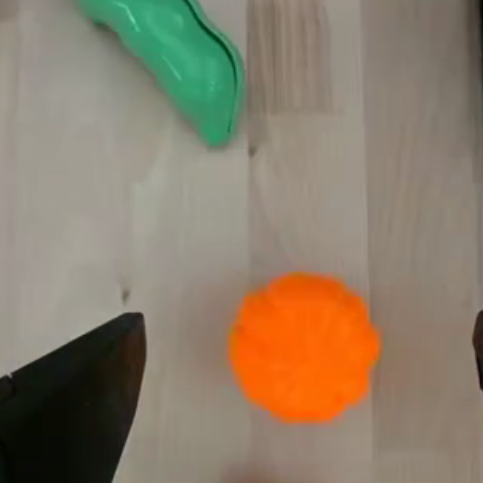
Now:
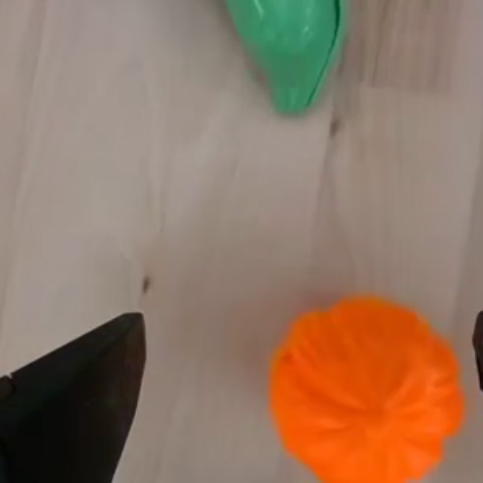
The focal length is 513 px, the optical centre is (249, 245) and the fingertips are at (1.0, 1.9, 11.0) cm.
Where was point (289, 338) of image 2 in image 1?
[240, 314]
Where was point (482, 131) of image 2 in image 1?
[364, 134]
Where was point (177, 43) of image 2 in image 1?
[121, 107]
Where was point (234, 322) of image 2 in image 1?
[199, 313]
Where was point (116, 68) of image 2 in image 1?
[76, 132]
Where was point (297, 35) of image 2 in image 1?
[208, 89]
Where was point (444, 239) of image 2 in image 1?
[350, 221]
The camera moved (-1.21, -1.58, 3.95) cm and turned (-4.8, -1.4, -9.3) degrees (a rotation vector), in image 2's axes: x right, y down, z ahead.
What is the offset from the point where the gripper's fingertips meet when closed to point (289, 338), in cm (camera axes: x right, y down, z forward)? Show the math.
Same point in image 1: (240, 314)
Lens distortion: small
Corrected for the turn = (240, 314) rotated by (4.8, 1.4, 9.3) degrees = (245, 269)
Parallax in y = 269 - 338 = -69 px
Pixels from centre = 269 - 245 = 24 px
Depth = (focal length · move down - pixels from centre · move ahead) / parallax = (513 · (-1.58) - 24 · 3.95) / (-69) = (-810.54 - 94.8) / (-69) = -905.34 / (-69) = 13.1 cm
Right of the camera = (x - centre x) · depth / focal length = (289 - 249) · 13.1 / 513 = 1.0 cm
Down from the camera = (y - centre y) · depth / focal length = (338 - 245) · 13.1 / 513 = 2.4 cm
Offset = (right, down, depth) - fingertips = (1.0, 2.4, 13.1) - (1.0, 1.9, 11.0) = (0.0, 0.5, 2.1) cm
Between the fingers? no
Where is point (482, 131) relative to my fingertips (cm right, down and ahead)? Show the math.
Same point in image 1: (364, 134)
Lens distortion: small
Corrected for the turn = (364, 134) rotated by (4.8, 1.4, 9.3) degrees = (400, 109)
Parallax in x = 400 - 482 = -82 px
Pixels from centre = 400 - 249 = 151 px
Depth = (focal length · move right - pixels from centre · move ahead) / parallax = (513 · (-1.21) - 151 · 3.95) / (-82) = (-620.73 - 596.45) / (-82) = -1217.18 / (-82) = 14.8 cm
Right of the camera = (x - centre x) · depth / focal length = (482 - 249) · 14.8 / 513 = 6.7 cm
Down from the camera = (y - centre y) · depth / focal length = (131 - 245) · 14.8 / 513 = -3.3 cm
Offset = (right, down, depth) - fingertips = (6.7, -3.3, 14.8) - (1.0, 1.9, 11.0) = (5.7, -5.2, 3.8) cm
Between the fingers? no
